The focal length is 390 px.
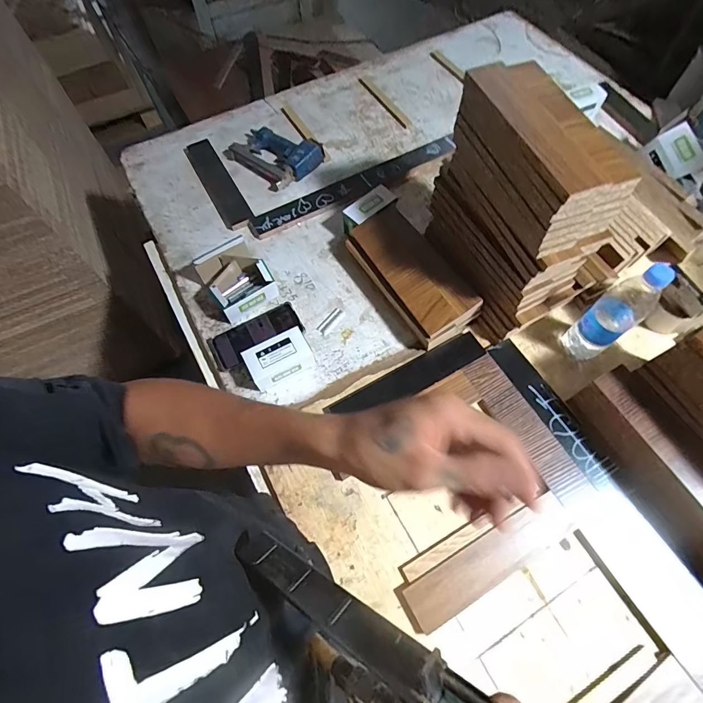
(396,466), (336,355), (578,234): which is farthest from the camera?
(336,355)

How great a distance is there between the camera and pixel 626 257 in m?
0.725

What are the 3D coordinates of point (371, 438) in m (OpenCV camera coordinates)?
(0.013, 0.055, 0.249)

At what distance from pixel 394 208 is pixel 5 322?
108.1 cm

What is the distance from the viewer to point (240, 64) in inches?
91.87

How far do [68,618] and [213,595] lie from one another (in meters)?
0.101

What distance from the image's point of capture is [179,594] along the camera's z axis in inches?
9.18

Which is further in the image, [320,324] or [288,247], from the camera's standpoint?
[288,247]

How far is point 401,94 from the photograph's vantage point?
3.560 ft

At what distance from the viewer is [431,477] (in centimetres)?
23.3

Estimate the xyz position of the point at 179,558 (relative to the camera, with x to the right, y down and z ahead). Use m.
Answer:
(-0.109, 0.131, 0.248)

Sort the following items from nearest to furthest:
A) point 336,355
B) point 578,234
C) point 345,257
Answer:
1. point 578,234
2. point 336,355
3. point 345,257

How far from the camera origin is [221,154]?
0.927 metres

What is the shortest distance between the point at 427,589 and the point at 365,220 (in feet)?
2.131

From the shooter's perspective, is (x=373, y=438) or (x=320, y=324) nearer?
(x=373, y=438)

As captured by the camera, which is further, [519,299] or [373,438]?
[519,299]

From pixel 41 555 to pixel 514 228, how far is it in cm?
63.4

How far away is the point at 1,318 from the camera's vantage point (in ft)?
3.437

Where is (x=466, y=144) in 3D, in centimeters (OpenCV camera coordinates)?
(19.0, -34.2, 64.7)

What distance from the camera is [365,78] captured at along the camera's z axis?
3.602 ft

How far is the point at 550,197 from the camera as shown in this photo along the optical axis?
0.496m

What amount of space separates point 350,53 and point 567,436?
97.39 inches

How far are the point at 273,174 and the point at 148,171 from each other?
0.974 feet
